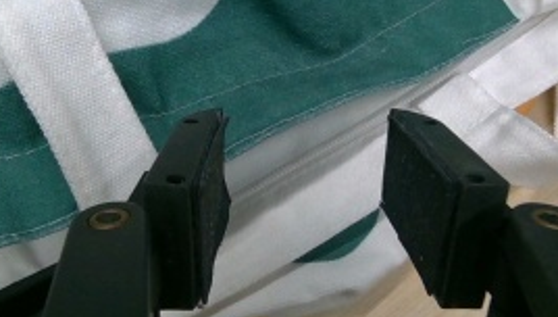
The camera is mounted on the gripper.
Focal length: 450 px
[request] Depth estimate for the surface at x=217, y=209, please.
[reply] 9.6 centimeters
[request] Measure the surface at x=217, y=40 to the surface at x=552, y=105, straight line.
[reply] 14.4 centimeters
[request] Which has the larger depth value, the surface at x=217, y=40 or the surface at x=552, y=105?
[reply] The surface at x=552, y=105
